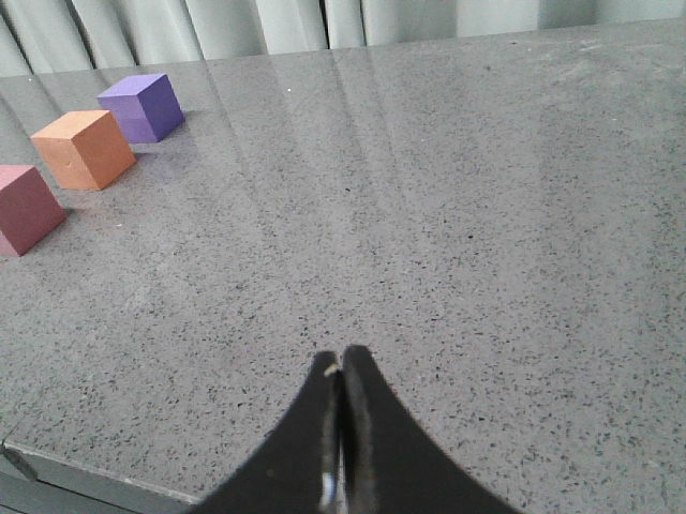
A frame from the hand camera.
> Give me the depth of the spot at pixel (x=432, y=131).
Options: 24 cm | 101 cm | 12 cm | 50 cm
50 cm
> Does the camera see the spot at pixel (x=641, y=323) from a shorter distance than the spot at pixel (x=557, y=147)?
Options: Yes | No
Yes
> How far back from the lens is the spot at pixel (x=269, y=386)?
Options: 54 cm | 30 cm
30 cm
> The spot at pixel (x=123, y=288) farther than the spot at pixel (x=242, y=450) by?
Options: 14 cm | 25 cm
14 cm
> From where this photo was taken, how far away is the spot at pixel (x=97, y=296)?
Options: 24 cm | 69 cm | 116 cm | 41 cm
41 cm
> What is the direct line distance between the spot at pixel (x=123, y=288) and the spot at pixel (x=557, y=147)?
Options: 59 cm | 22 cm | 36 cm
36 cm
